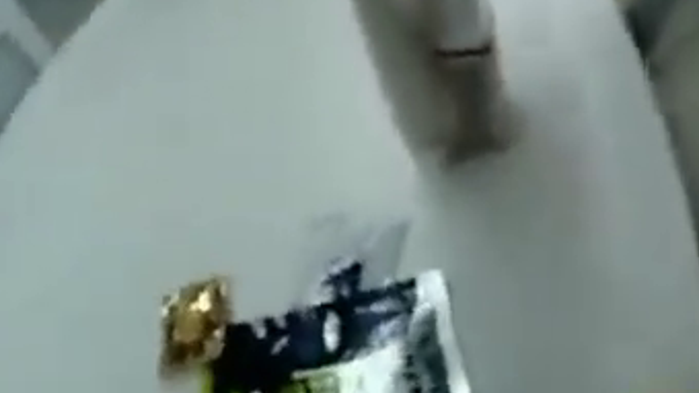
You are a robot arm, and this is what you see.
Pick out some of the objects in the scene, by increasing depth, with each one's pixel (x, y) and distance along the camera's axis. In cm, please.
clear plastic packet: [346, 254], 25.8 cm
gold foil packet: [194, 317], 26.5 cm

